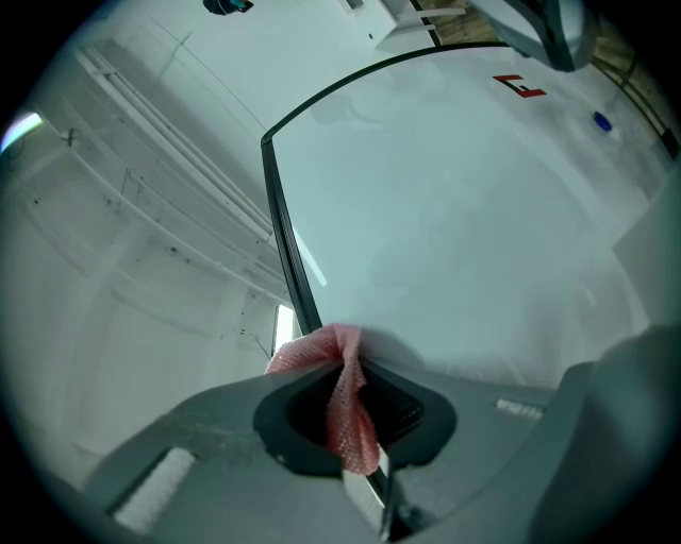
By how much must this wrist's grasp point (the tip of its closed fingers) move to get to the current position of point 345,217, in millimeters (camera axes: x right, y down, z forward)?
(-7, -101, 16)

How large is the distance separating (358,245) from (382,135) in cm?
11.6

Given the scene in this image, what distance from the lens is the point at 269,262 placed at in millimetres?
2018

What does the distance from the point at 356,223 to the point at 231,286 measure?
2282 millimetres

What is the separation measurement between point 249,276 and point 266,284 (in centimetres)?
28.6

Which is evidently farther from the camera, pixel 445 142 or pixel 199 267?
pixel 199 267

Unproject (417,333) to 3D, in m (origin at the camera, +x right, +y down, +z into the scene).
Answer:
(0.050, 0.039, 0.100)

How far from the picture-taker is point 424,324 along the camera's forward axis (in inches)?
3.92

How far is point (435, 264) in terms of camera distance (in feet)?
0.336

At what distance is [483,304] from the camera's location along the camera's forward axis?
0.288 feet

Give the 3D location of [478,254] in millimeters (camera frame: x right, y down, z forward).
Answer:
(95, -15, 94)

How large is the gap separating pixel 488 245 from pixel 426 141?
107 mm

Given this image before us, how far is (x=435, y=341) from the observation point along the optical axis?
9.6 cm

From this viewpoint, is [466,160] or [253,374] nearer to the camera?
[466,160]

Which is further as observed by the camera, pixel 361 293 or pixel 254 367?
pixel 254 367

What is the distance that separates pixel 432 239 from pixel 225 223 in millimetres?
2158

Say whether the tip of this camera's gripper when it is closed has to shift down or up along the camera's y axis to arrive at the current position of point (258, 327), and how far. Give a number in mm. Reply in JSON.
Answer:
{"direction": "down", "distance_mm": 662}

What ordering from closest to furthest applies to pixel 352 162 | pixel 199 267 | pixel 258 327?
pixel 352 162
pixel 199 267
pixel 258 327

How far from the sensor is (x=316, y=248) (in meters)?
0.129

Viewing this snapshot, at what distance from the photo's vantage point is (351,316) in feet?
0.373

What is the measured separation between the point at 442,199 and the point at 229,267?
7.823 feet

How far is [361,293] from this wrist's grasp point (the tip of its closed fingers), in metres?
0.040

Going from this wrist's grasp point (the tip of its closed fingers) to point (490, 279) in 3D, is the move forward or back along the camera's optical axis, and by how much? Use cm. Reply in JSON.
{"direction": "back", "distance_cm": 2.2}

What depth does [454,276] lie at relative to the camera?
0.098 metres

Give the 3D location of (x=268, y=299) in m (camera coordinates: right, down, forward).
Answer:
(-1.155, 0.366, 2.308)

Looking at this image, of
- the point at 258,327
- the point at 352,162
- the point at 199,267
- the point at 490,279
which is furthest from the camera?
the point at 258,327

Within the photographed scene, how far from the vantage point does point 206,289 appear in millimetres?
1550
